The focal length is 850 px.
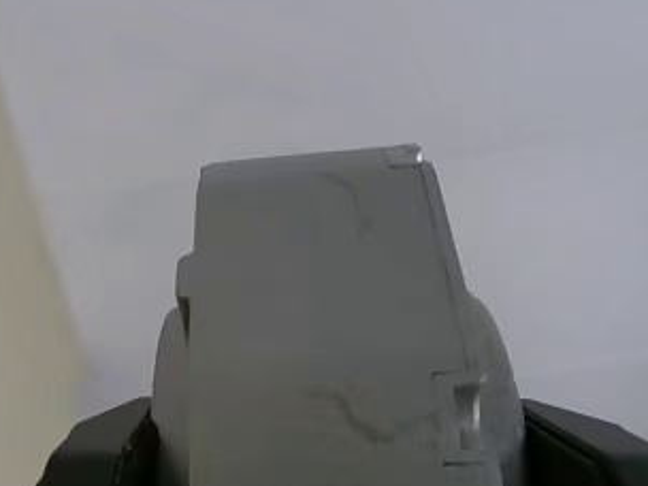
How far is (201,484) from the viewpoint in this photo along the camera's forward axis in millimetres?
71

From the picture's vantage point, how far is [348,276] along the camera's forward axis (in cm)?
9.1

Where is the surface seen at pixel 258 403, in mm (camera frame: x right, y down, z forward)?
(-6, 15, 77)

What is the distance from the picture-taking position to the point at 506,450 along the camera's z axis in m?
0.079

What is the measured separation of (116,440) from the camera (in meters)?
0.080

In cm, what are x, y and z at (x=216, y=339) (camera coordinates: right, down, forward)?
(-1.1, 1.0, 8.3)

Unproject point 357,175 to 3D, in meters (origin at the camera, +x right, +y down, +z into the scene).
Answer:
(0.004, -0.008, 0.107)

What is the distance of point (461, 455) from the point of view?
0.240ft

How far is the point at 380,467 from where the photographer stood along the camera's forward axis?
0.073m

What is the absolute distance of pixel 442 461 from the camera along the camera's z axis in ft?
0.239

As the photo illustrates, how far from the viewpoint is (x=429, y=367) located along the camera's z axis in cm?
7.9

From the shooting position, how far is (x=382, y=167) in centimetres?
11.0
